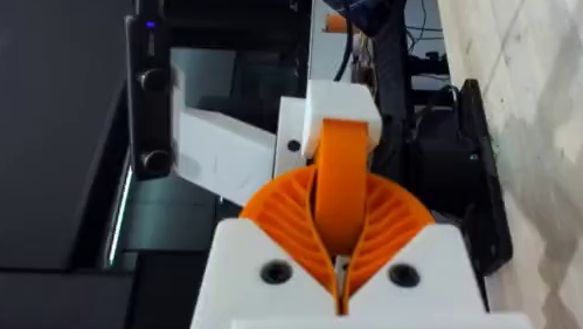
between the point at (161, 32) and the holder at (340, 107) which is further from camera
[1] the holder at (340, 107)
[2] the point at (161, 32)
2
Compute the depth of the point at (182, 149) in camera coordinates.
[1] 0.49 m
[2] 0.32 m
2
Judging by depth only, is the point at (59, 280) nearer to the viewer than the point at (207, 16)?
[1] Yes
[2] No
1
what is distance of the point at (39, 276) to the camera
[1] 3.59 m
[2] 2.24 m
2
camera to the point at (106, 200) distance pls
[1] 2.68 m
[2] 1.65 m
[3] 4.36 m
1
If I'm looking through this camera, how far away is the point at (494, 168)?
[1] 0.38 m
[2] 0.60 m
1
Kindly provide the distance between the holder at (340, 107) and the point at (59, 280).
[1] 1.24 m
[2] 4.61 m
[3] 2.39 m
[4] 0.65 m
3
